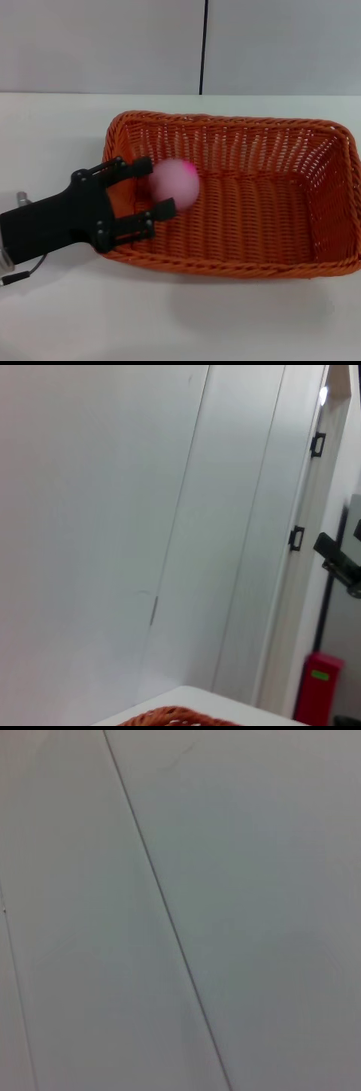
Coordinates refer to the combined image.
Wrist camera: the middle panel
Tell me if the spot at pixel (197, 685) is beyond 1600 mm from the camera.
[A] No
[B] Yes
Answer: [A]
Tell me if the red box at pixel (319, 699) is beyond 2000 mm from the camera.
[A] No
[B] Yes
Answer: [A]
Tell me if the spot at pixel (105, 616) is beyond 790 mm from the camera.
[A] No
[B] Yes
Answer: [A]
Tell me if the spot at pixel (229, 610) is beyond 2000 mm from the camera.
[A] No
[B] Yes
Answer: [A]
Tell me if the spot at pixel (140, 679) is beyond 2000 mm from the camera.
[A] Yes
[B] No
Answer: [B]
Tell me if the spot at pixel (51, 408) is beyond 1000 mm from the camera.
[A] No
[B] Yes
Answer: [A]
